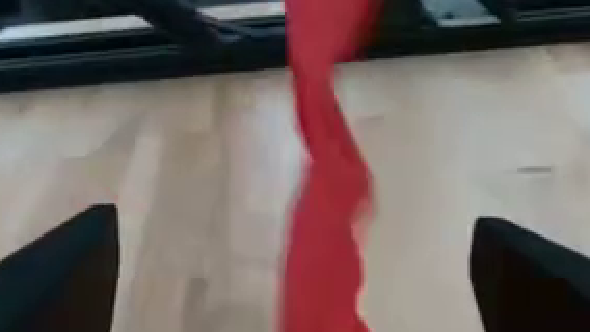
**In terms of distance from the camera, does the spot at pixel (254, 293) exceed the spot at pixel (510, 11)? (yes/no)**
no

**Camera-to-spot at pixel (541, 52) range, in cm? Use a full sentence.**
Relative to the camera, the spot at pixel (541, 52) sits at a depth of 47.3 centimetres.

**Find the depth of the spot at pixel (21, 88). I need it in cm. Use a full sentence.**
The spot at pixel (21, 88) lies at roughly 48.1 centimetres from the camera.

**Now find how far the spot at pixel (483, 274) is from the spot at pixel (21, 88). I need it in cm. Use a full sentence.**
The actual distance between the spot at pixel (21, 88) and the spot at pixel (483, 274) is close to 44.8 centimetres.

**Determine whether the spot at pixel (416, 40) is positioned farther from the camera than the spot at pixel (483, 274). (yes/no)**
yes

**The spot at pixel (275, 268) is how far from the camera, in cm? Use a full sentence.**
Seen from the camera, the spot at pixel (275, 268) lies at a depth of 28.5 centimetres.

